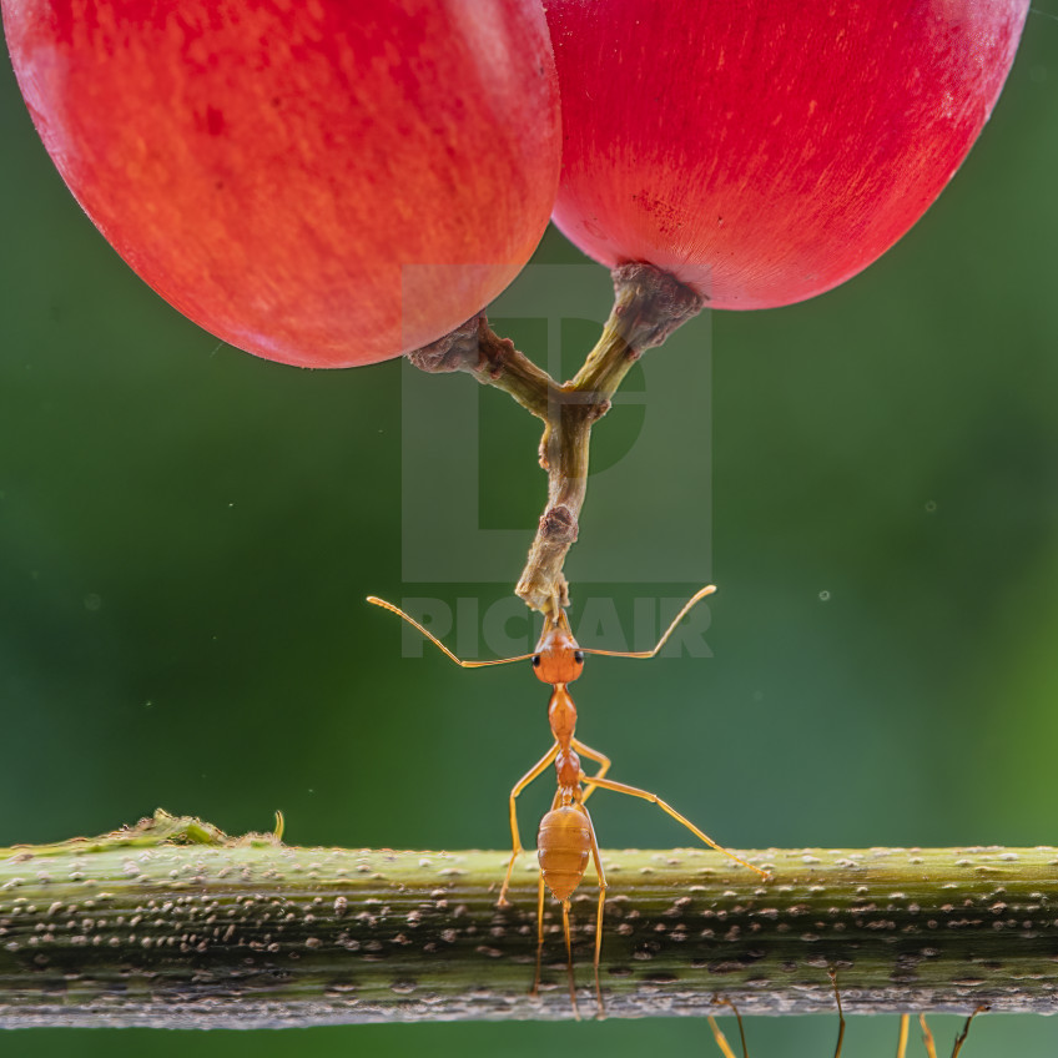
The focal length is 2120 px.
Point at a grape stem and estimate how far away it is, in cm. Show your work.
Position in the image: (568, 404)
Edge pixels: (518, 593), (626, 261)
Size in pixels = √((626 − 518)² + (593 − 261)²) = 349 px
Physical size ≈ 1.0 cm
Distance from the camera = focal length × physical size ÷ size in pixels = 2120 × 1.0 ÷ 349 = 6.1 cm
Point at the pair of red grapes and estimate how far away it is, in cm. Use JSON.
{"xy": [537, 51], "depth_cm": 5.8}
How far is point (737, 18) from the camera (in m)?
0.061
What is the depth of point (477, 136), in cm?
5.7
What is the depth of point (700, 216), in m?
0.063
